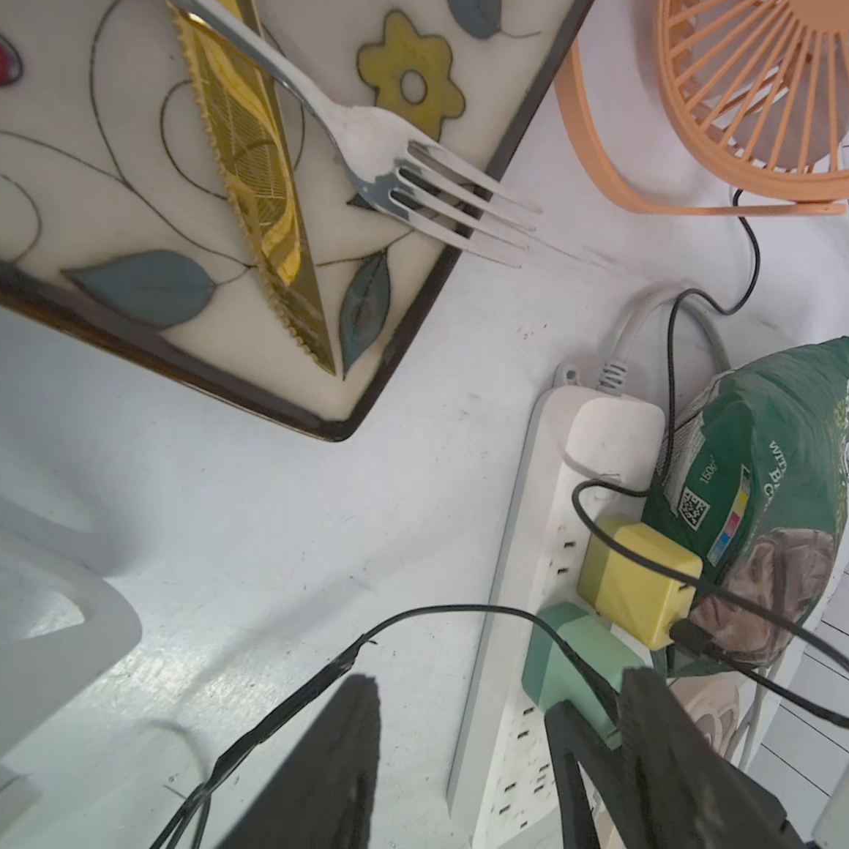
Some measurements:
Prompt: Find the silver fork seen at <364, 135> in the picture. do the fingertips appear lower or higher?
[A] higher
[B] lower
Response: B

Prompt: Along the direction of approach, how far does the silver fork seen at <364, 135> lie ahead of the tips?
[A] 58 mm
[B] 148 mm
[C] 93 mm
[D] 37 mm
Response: C

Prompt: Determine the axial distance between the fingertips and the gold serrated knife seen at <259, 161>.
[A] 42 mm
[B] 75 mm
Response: B

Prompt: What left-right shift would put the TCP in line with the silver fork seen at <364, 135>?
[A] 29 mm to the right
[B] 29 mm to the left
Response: B

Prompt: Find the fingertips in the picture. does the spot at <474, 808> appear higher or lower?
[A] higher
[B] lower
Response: B

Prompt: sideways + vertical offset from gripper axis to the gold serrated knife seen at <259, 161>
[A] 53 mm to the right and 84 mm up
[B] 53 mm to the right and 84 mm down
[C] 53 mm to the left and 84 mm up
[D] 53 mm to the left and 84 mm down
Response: C

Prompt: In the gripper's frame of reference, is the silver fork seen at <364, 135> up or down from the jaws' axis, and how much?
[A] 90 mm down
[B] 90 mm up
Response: B

